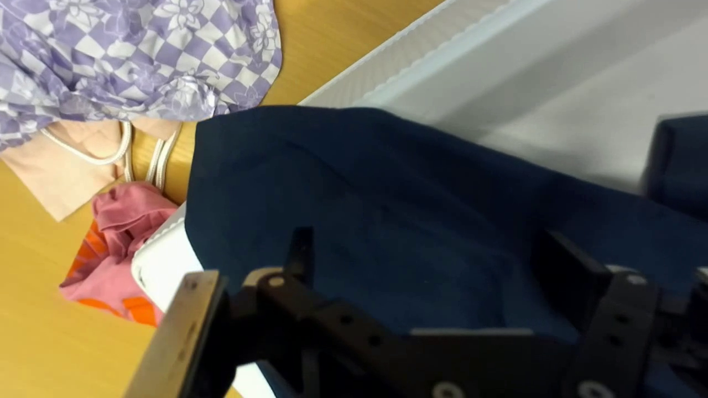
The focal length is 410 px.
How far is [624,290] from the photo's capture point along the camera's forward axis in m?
0.10

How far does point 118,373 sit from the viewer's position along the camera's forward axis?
1.600 ft

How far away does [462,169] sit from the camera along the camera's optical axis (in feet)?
0.56

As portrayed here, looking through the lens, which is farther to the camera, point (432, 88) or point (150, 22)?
point (150, 22)

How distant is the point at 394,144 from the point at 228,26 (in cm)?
19.6

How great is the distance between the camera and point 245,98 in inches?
13.22

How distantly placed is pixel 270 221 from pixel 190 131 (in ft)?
0.75

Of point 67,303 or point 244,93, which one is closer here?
point 244,93

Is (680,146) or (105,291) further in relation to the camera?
(105,291)

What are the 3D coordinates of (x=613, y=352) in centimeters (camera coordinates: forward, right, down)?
(7.7, 4.9, 2.9)

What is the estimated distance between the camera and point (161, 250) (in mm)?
217

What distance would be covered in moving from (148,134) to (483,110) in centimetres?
30.8

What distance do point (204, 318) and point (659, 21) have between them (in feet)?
0.62

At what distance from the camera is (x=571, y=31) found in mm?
159

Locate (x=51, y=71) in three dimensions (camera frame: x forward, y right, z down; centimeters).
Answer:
(26.7, -19.9, -8.4)

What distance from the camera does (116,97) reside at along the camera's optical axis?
28.9 cm

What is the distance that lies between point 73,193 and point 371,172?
0.35 m

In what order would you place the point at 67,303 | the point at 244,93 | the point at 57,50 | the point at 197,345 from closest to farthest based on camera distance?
the point at 197,345
the point at 57,50
the point at 244,93
the point at 67,303

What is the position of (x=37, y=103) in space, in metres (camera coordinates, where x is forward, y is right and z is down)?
(0.264, -0.206, -0.062)

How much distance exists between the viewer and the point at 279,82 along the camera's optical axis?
335 millimetres

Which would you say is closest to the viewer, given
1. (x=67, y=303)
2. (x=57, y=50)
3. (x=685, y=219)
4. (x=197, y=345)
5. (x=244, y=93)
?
(x=197, y=345)

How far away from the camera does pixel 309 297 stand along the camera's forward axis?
10.2 cm

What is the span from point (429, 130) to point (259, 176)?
0.250 ft
